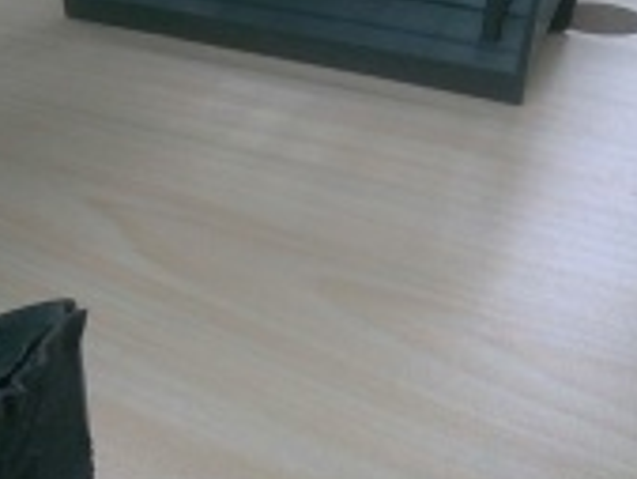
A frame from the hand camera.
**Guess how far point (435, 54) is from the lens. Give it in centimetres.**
About 33.6 cm.

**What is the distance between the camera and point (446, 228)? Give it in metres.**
About 0.256 m.

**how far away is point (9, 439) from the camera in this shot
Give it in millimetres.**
About 75 mm.

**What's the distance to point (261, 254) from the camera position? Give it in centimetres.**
About 24.4 cm.

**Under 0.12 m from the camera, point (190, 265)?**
No.

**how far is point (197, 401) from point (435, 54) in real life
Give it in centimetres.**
About 19.8 cm.

